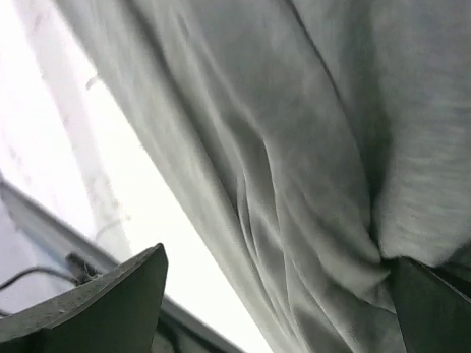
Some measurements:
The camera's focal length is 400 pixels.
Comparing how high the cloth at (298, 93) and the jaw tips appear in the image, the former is higher.
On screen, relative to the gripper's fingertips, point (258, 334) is lower.
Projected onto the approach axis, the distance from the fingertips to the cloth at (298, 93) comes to 30 millimetres.
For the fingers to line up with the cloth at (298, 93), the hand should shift 8 millimetres to the right.
